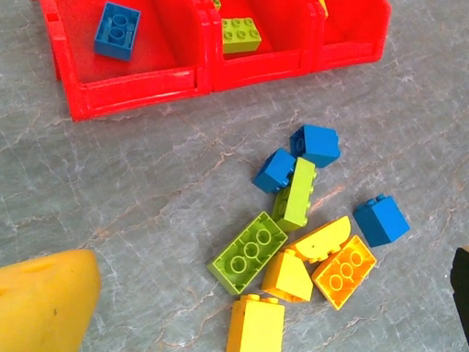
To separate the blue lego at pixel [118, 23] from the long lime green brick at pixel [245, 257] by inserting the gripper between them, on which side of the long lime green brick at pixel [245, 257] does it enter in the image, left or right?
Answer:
left
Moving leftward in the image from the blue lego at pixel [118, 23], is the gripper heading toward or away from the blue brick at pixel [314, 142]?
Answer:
away from
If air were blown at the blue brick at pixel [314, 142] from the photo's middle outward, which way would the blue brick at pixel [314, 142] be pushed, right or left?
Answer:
right
